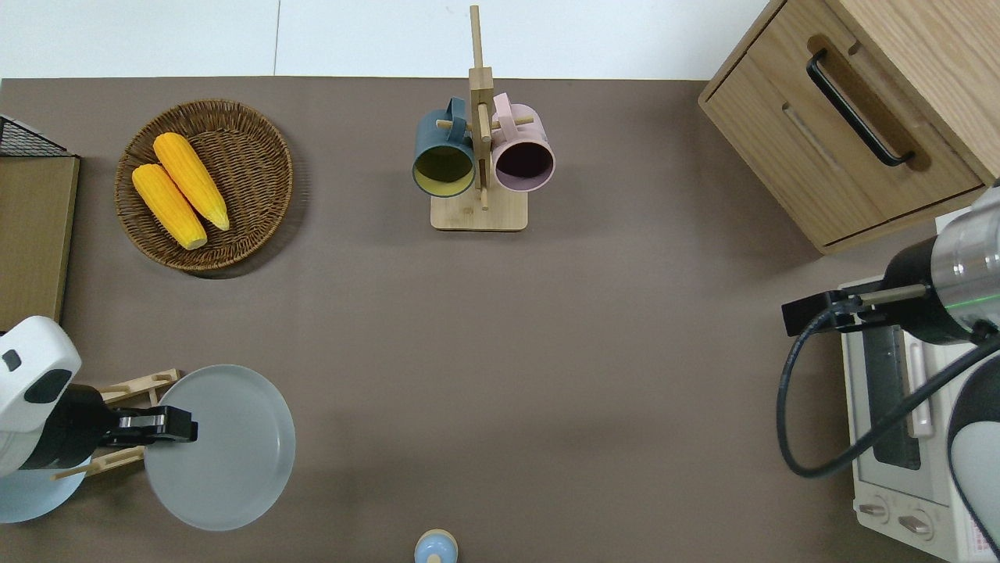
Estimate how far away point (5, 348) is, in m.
0.439
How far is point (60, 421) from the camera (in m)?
0.456
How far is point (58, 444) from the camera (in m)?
0.457
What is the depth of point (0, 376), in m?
0.423
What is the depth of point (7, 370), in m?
0.426
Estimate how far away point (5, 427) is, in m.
0.413
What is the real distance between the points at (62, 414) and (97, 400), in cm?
3.4
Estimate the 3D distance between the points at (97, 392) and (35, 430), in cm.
6.8
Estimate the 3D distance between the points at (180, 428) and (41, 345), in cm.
16.7
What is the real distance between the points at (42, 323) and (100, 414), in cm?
9.5
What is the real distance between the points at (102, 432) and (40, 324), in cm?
11.1
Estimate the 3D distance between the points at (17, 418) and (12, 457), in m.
0.035
